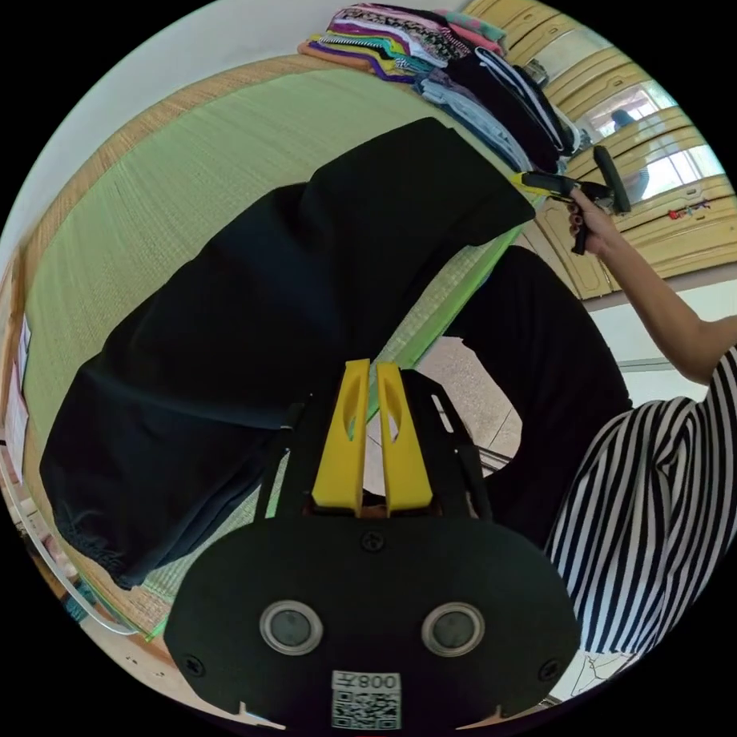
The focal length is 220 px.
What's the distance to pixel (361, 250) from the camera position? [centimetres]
29.3 cm
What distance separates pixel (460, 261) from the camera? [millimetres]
343 mm
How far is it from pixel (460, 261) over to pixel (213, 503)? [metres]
0.526 m
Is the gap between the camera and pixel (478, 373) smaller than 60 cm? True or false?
false
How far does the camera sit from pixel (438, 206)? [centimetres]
33.6 cm
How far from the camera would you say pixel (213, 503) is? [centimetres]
22.6 cm
